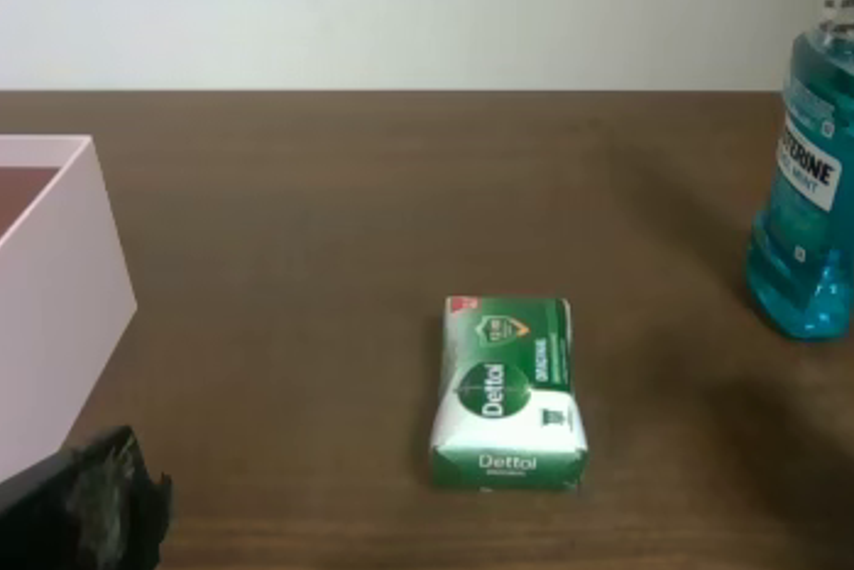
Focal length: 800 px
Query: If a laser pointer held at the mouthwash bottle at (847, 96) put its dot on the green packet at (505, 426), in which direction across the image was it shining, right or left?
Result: left
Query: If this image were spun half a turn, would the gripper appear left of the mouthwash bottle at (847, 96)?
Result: no
